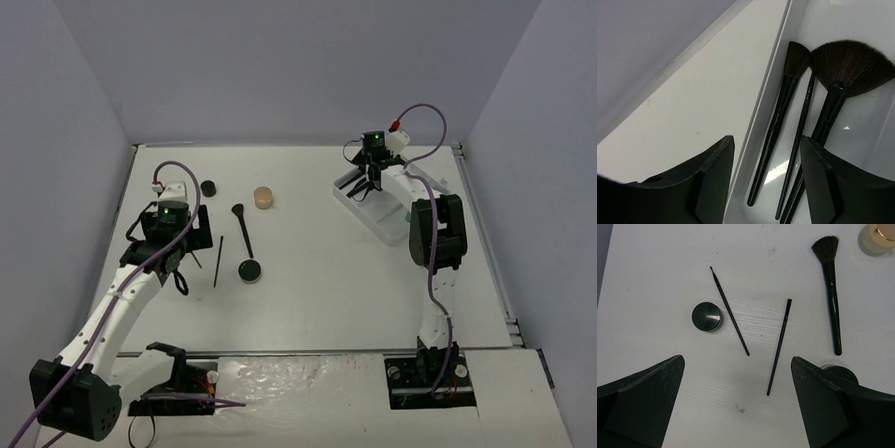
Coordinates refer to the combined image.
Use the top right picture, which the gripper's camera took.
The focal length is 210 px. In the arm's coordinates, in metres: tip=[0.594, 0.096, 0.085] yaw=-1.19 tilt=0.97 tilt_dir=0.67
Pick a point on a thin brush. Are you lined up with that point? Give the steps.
Thin brush: pixel (797, 139)
Where the gripper would land if lowered vertically: (794, 135)
Offset right in the picture ≈ 0.003 m
Offset up in the picture ≈ -0.003 m
Picture right, in the arm's axes = (cos(yaw), sin(yaw)) = (cos(-1.19), sin(-1.19)) = (0.372, -0.928)
Picture up, in the arm's axes = (-sin(yaw), cos(yaw)) = (0.928, 0.372)
Move = offset right * picture right + offset up * picture up = 0.003 * (0.372, -0.928) + (-0.003) * (0.928, 0.372) = (-0.002, -0.004) m
Target = tip + move = (0.594, 0.096) + (-0.002, -0.004) = (0.592, 0.092) m
Length of the move = sqrt((-0.002)^2 + (-0.004)^2) = 0.004 m
Lined up (within 0.02 m)? 0.004 < 0.02, so yes
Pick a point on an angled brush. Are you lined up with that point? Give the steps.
Angled brush: pixel (782, 117)
Where the gripper would land if lowered vertically: (794, 135)
Offset right in the picture ≈ -0.011 m
Offset up in the picture ≈ 0.018 m
Picture right, in the arm's axes = (cos(yaw), sin(yaw)) = (cos(-1.19), sin(-1.19)) = (0.372, -0.928)
Picture up, in the arm's axes = (-sin(yaw), cos(yaw)) = (0.928, 0.372)
Move = offset right * picture right + offset up * picture up = -0.011 * (0.372, -0.928) + 0.018 * (0.928, 0.372) = (0.013, 0.017) m
Target = tip + move = (0.594, 0.096) + (0.013, 0.017) = (0.607, 0.113) m
Length of the move = sqrt(0.013^2 + 0.017^2) = 0.021 m
Lined up (within 0.02 m)? 0.021 >= 0.02, so no
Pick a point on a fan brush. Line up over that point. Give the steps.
Fan brush: pixel (849, 69)
Where the gripper would land if lowered vertically: (794, 135)
Offset right in the picture ≈ 0.053 m
Offset up in the picture ≈ 0.060 m
Picture right, in the arm's axes = (cos(yaw), sin(yaw)) = (cos(-1.19), sin(-1.19)) = (0.372, -0.928)
Picture up, in the arm's axes = (-sin(yaw), cos(yaw)) = (0.928, 0.372)
Move = offset right * picture right + offset up * picture up = 0.053 * (0.372, -0.928) + 0.060 * (0.928, 0.372) = (0.075, -0.027) m
Target = tip + move = (0.594, 0.096) + (0.075, -0.027) = (0.669, 0.069) m
Length of the move = sqrt(0.075^2 + (-0.027)^2) = 0.080 m
Lined up to begin with (within 0.02 m)? 0.080 >= 0.02, so no
